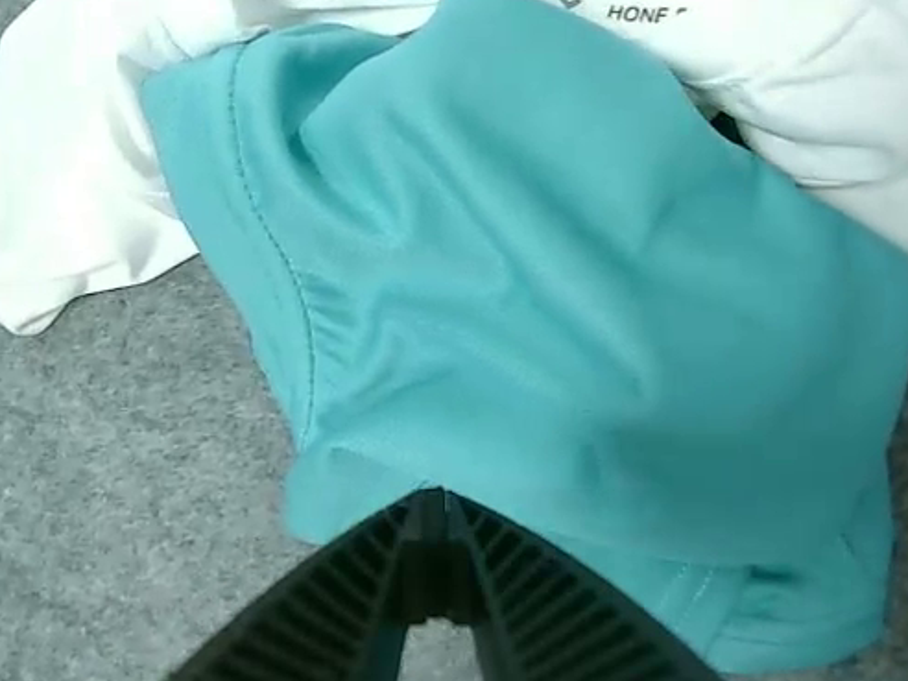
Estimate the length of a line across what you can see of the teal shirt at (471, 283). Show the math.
Actual size ≈ 18.1 cm
Edge pixels: (172, 191), (895, 415)
Size in pixels = √((895 − 172)² + (415 − 191)²) = 757 px
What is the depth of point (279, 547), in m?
0.24
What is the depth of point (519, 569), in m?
0.11
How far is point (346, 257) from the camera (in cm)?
19.1
